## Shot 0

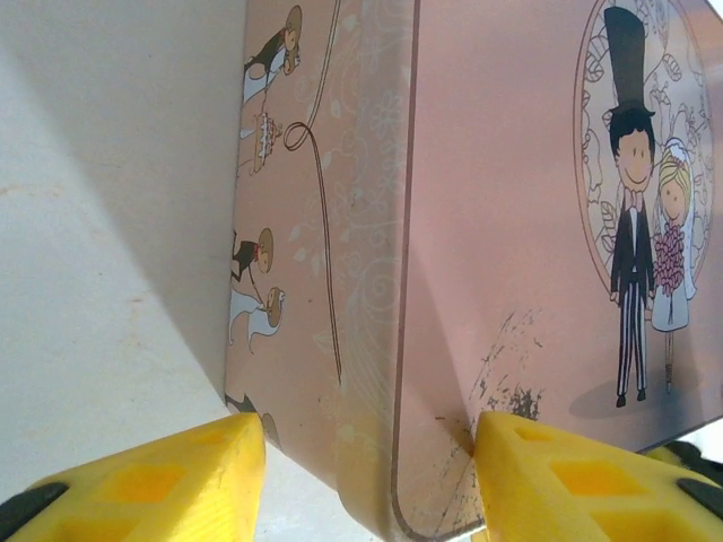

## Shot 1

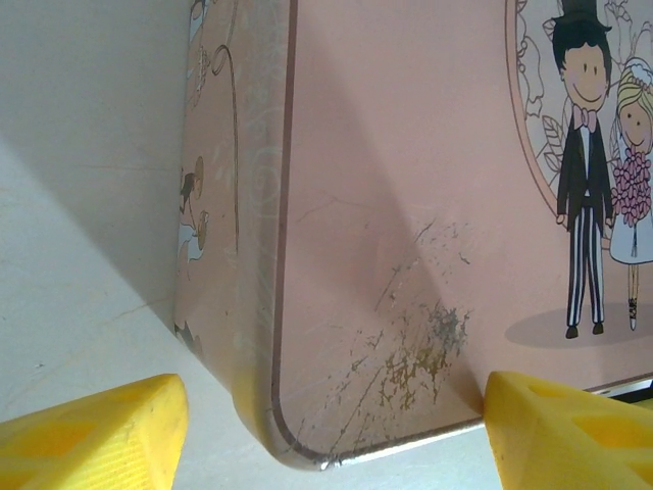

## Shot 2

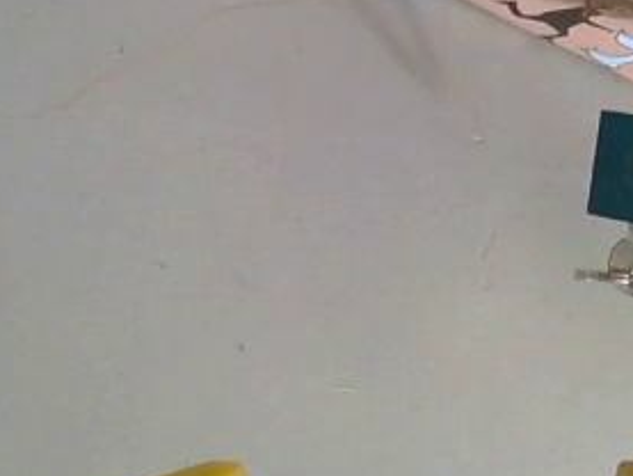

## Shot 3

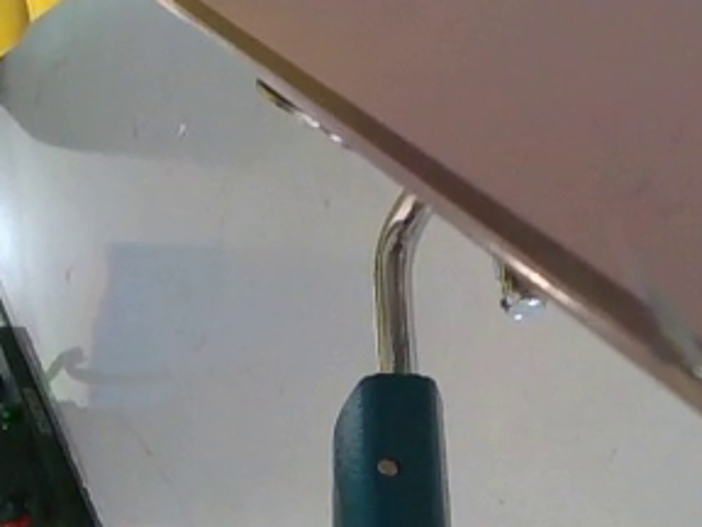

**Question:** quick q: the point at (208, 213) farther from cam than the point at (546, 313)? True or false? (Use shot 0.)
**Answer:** true

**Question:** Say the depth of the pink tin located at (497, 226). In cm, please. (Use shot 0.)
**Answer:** ~9.7 cm

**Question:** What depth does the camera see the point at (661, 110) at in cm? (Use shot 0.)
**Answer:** ~15.4 cm

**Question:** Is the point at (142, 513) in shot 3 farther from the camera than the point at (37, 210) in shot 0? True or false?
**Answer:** true

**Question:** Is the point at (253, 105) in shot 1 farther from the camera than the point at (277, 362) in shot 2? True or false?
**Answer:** false

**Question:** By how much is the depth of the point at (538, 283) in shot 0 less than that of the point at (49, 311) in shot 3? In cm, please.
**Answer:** 37.3 cm

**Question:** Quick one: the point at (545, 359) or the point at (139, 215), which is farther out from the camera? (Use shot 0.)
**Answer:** the point at (139, 215)

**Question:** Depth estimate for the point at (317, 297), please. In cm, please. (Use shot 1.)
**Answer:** ~7.1 cm

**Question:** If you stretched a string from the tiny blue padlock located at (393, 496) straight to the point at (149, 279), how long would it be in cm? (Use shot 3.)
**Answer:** ~27.9 cm

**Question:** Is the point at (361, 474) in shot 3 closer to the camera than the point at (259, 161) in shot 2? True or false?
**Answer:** true

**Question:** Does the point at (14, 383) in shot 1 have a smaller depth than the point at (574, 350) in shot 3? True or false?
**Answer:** true

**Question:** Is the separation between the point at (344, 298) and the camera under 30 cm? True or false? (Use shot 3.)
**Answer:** true

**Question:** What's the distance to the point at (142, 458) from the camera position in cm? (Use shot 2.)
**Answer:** ~18.6 cm

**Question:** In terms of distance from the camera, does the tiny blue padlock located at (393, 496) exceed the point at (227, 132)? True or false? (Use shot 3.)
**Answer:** false

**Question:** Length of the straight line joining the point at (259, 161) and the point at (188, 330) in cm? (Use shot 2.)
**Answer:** ~4.0 cm

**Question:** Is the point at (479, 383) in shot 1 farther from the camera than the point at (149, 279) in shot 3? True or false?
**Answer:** false

